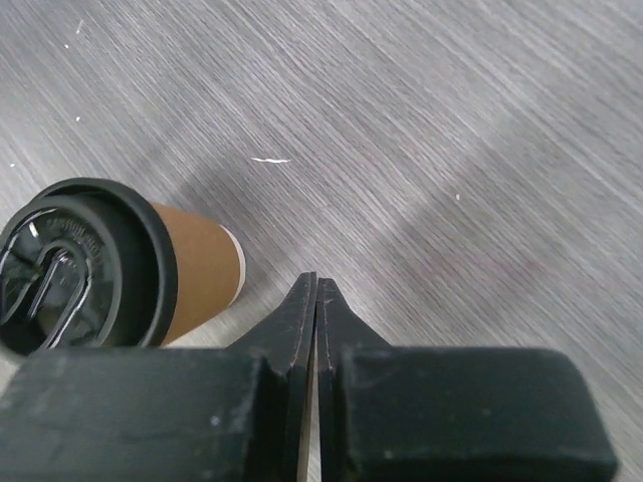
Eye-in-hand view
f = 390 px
**How far off is the surface at [10, 174] from whoever took this picture in centimetres?**
30.6

**In terms of distance to the camera, which is greater: the surface at [448, 287] or the surface at [248, 46]?**
surface at [248, 46]

**Give me the direct distance from the surface at [448, 287] to the surface at [248, 46]. I need it in centimetres.**
19.1

**Let me know the depth of the surface at [386, 246]. I need it in centimetres.**
22.3

**How much distance separates the camera from the surface at [597, 186] in centimetres?**
19.3

**From where this photo was taken, how far away is the surface at [492, 119] in centimetres?**
20.7

**How far away from the viewer does the surface at [360, 151] sit in centimetres?**
22.7

